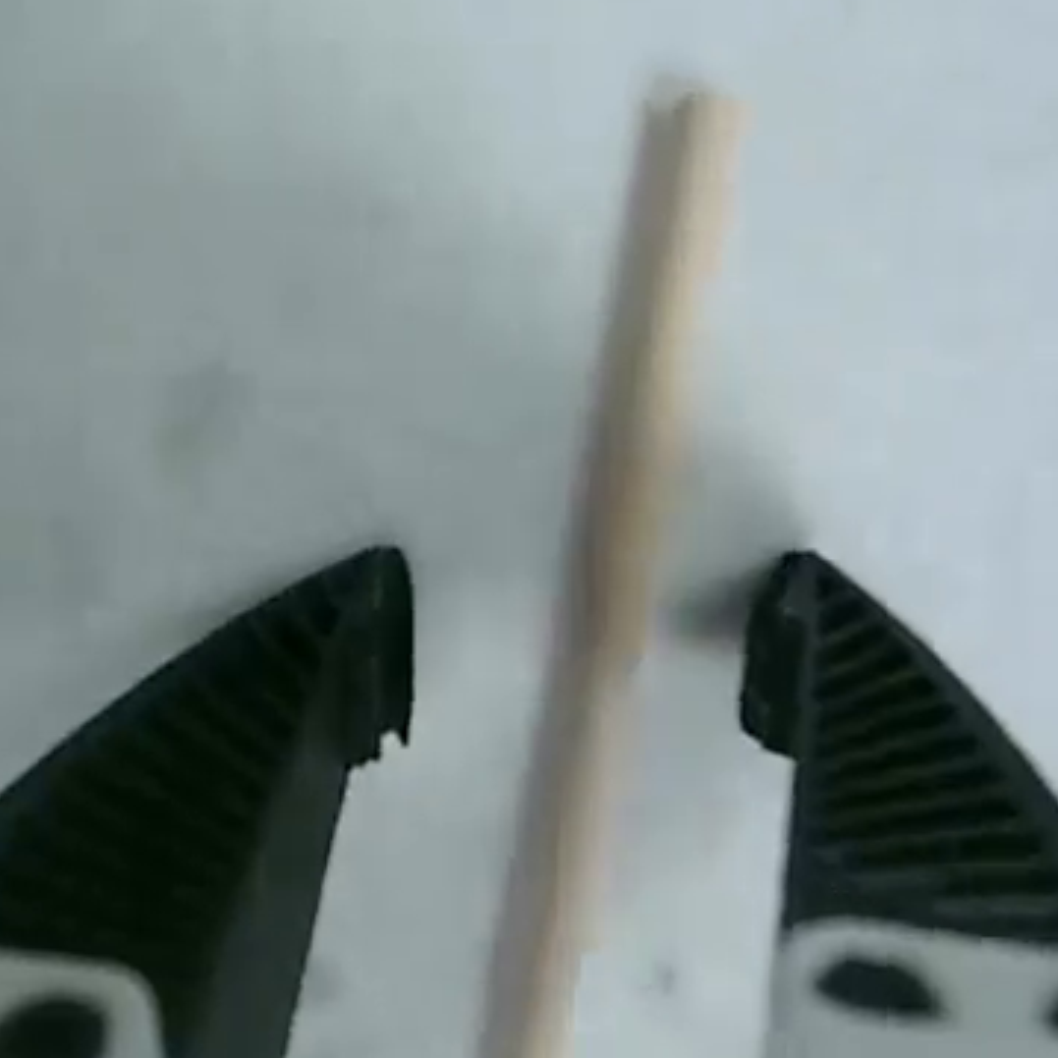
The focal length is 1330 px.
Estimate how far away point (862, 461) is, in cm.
14.3
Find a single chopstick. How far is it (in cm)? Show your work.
Location: (655, 316)
Edges: (567, 577), (657, 593)
Span in the image = √((657 − 567)² + (593 − 577)²) = 91 px
Real span ≈ 1.0 cm
Depth = focal length × real span / span in the image = 1330 × 1.0 / 91 = 14.6 cm
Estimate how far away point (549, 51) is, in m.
0.129
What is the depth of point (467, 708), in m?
0.148
